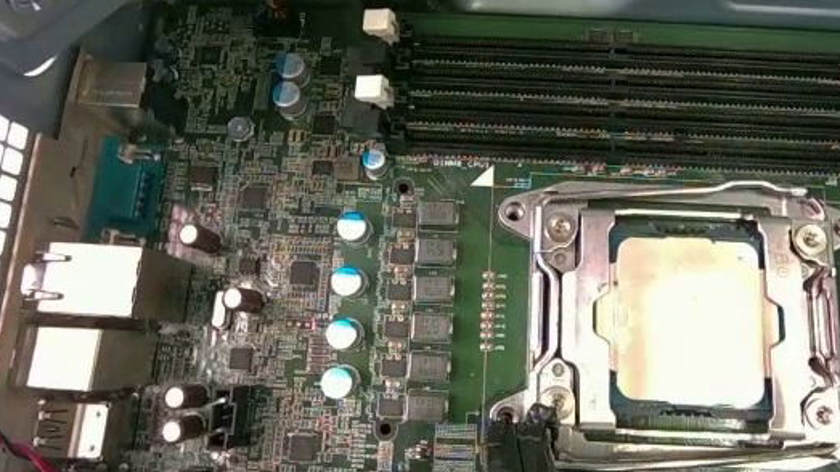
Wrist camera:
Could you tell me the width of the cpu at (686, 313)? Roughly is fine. Approx. 4cm.
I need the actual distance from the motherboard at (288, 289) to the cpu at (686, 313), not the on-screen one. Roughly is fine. Approx. 11cm.
